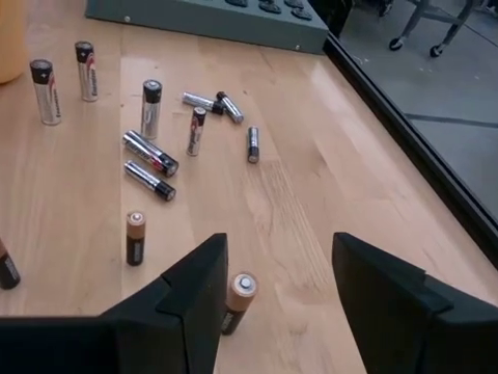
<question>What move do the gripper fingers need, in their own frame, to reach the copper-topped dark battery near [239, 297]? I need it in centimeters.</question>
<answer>left by 1.5 centimeters, down by 4.9 centimeters and forward by 3.6 centimeters</answer>
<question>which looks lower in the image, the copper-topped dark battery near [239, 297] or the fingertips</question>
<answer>the copper-topped dark battery near [239, 297]</answer>
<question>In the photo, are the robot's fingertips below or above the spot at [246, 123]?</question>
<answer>below</answer>
